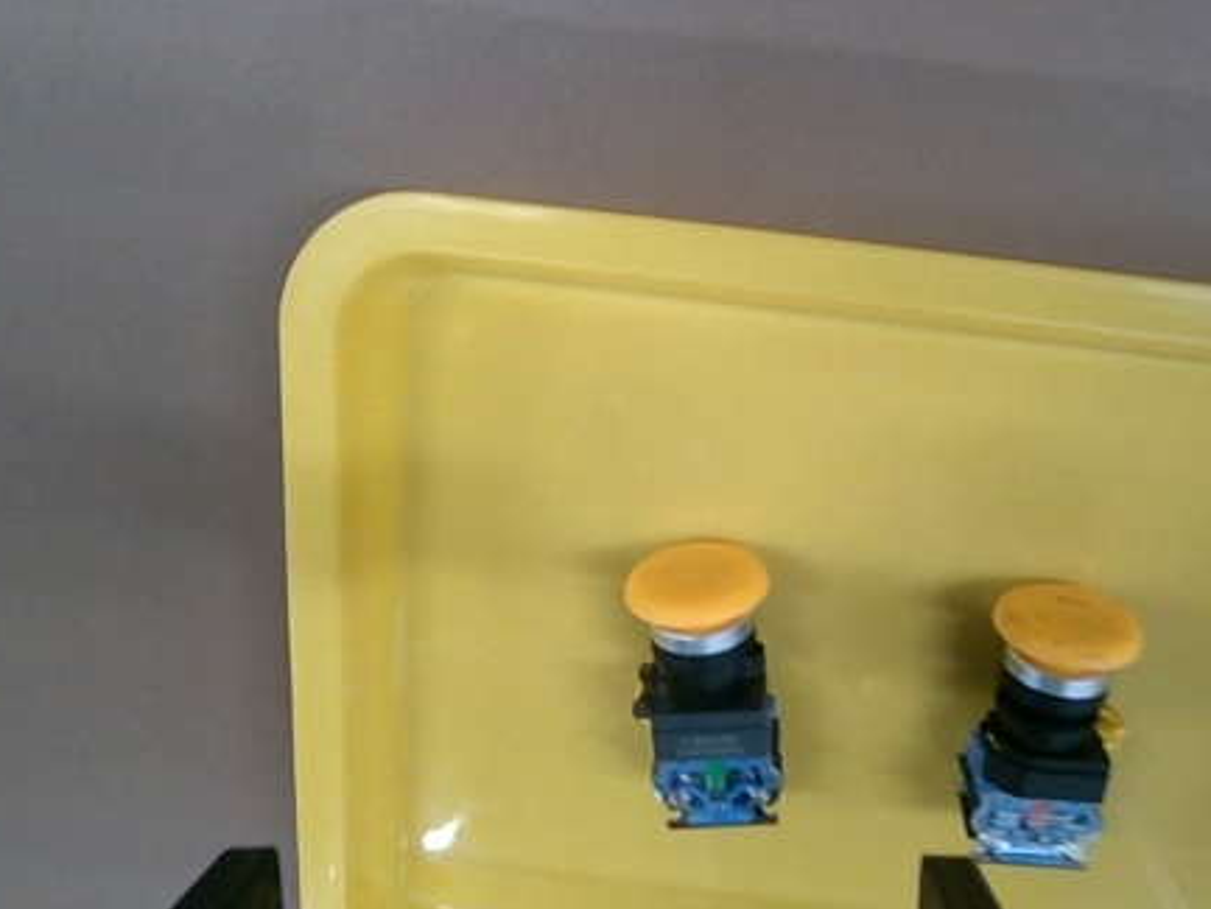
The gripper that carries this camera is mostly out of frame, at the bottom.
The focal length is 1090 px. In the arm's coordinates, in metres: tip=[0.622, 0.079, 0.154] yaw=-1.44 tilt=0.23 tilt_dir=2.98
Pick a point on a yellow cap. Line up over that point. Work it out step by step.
Yellow cap: at (692, 588)
Where the gripper would land: (677, 514)
Error right in the picture ≈ 0.005 m
Error up in the picture ≈ -0.014 m
Picture right, in the arm's axes = (cos(yaw), sin(yaw)) = (cos(-1.44), sin(-1.44)) = (0.130, -0.991)
Picture up, in the arm's axes = (-sin(yaw), cos(yaw)) = (0.991, 0.130)
Move = error right × picture right + error up × picture up = 0.005 × (0.130, -0.991) + (-0.014) × (0.991, 0.130) = (-0.013, -0.007) m
Goal = tip + move = (0.622, 0.079) + (-0.013, -0.007) = (0.609, 0.072) m
Distance to move = √((-0.013)² + (-0.007)²) = 0.015 m
Lined up before moving (within 0.02 m)? 0.015 < 0.02, so yes
